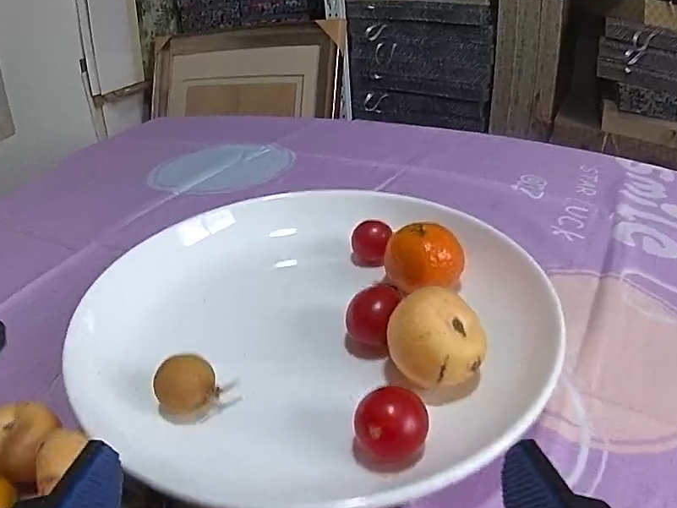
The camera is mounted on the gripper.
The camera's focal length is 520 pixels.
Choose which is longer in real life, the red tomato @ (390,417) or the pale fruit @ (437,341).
the pale fruit
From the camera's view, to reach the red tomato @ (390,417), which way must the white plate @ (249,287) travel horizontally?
right
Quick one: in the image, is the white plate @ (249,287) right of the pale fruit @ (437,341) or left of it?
left
